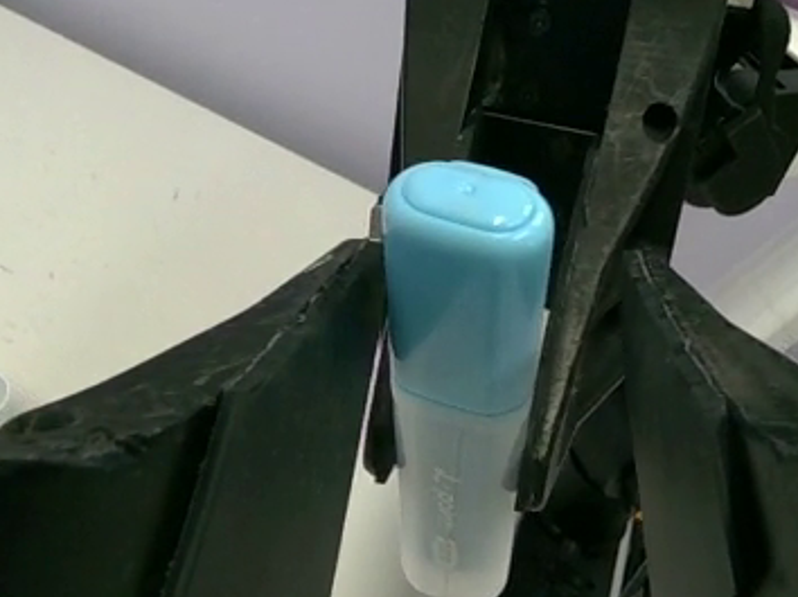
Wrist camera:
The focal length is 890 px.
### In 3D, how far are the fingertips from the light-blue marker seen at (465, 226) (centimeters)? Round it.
Roughly 4cm.

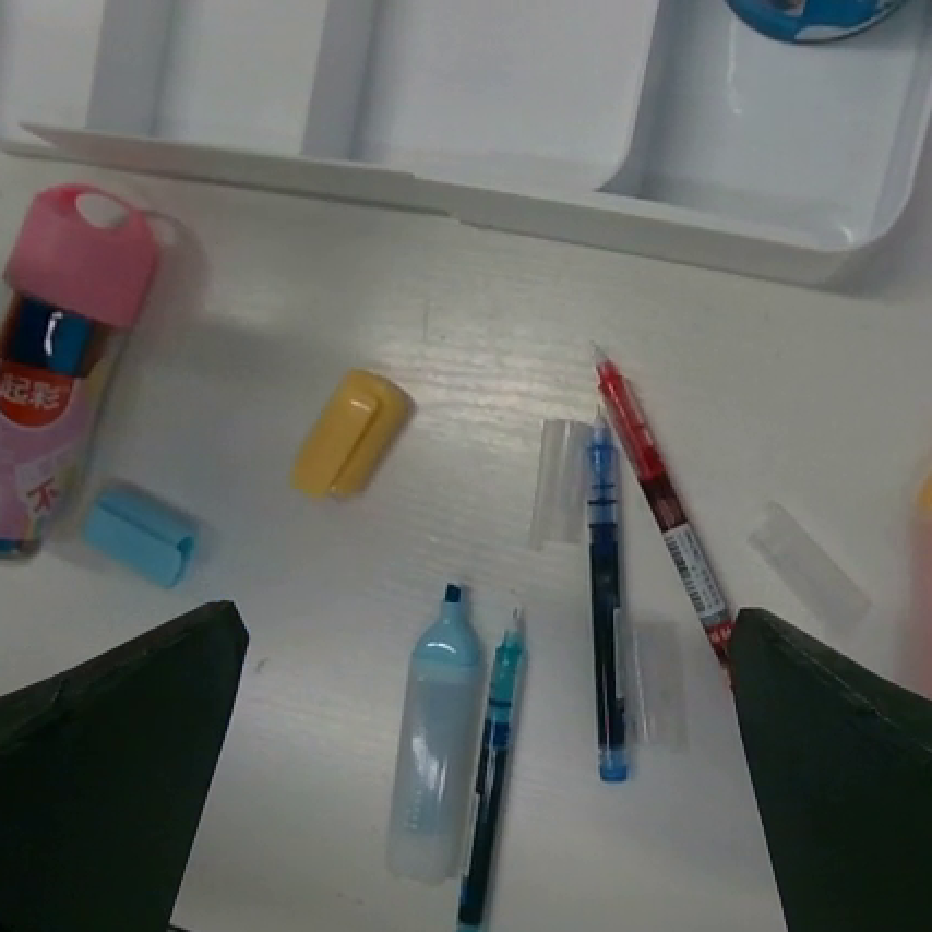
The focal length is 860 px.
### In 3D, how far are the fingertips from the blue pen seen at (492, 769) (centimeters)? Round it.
Roughly 15cm.

